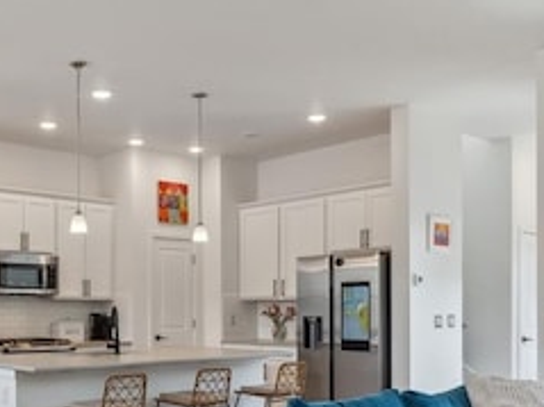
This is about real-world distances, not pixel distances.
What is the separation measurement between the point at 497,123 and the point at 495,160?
946 mm

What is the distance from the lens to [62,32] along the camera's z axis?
14.7ft

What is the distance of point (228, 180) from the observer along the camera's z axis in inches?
327

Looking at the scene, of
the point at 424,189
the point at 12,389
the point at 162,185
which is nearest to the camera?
the point at 12,389

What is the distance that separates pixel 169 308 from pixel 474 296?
328 centimetres

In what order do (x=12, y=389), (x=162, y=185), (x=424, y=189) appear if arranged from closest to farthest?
1. (x=12, y=389)
2. (x=424, y=189)
3. (x=162, y=185)

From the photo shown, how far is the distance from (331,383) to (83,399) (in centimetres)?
292

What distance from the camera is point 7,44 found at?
180 inches

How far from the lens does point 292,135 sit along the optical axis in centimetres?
748

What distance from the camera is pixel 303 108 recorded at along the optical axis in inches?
257

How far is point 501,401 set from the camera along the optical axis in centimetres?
405

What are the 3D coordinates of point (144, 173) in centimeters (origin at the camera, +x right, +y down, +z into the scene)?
(-141, -32, 771)

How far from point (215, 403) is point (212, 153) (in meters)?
3.93

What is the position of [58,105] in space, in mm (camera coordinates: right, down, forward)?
(-1831, -836, 5967)

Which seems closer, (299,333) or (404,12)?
(404,12)

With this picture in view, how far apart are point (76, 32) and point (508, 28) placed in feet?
8.85

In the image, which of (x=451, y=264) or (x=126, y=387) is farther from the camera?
(x=451, y=264)

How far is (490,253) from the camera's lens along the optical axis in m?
8.16

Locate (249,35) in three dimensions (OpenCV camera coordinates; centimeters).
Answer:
(-18, -105, 478)

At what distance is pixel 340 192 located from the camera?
7.35 metres

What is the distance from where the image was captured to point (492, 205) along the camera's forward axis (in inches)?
324

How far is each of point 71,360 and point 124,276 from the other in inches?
117

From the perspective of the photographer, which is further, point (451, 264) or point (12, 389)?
point (451, 264)
